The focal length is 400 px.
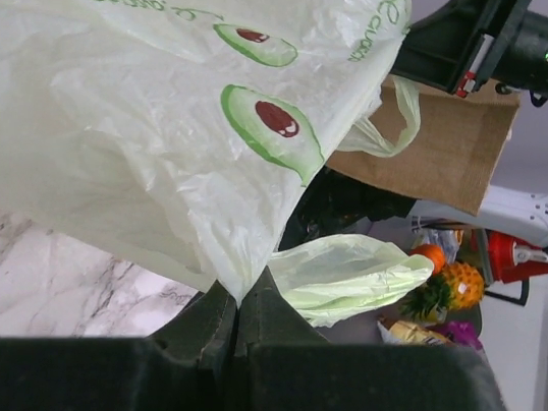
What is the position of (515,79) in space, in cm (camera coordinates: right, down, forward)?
(20.7, -10.7, 34.7)

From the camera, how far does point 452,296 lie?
83.6cm

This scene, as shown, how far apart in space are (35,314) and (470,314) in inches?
50.03

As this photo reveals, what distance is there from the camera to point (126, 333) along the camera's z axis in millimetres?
378

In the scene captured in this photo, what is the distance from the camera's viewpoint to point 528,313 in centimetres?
254.3

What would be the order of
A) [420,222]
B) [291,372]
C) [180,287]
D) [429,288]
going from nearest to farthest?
[291,372] < [180,287] < [429,288] < [420,222]

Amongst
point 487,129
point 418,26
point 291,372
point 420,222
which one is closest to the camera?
point 291,372

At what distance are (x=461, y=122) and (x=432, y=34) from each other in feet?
0.563

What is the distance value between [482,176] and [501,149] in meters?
0.037

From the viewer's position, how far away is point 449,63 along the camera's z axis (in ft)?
1.139

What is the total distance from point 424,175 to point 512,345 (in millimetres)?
2462

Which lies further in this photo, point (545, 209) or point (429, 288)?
point (429, 288)

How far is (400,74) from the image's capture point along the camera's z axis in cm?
36.3

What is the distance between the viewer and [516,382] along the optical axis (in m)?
2.260

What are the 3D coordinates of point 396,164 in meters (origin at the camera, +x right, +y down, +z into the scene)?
(0.158, -0.053, 0.521)

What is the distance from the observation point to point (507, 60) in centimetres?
33.4

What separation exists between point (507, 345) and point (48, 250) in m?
2.776

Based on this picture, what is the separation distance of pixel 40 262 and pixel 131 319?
0.341 feet

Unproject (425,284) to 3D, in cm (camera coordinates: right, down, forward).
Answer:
(32.7, 17.1, 86.2)

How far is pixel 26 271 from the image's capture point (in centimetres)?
31.4

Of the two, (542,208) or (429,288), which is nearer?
(542,208)

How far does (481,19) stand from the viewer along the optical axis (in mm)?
325

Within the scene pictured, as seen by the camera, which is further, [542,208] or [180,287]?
[542,208]
